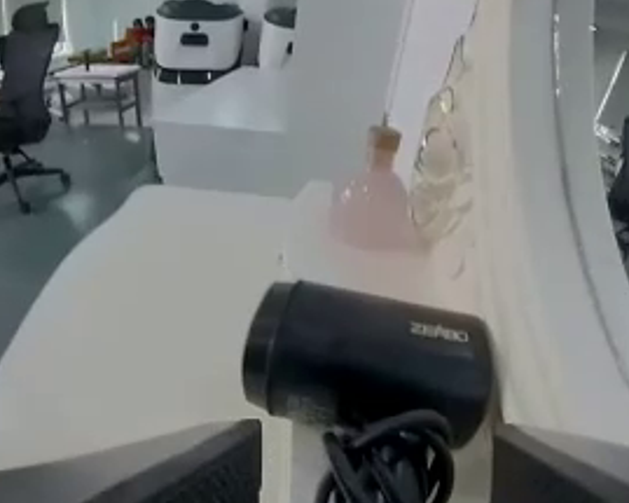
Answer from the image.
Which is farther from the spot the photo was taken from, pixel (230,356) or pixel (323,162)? pixel (323,162)
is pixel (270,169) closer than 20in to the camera no
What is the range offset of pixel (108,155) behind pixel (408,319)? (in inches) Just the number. 98.7
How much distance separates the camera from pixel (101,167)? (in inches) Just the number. 98.1
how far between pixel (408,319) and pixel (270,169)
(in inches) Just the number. 34.6
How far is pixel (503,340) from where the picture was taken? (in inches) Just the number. 6.1
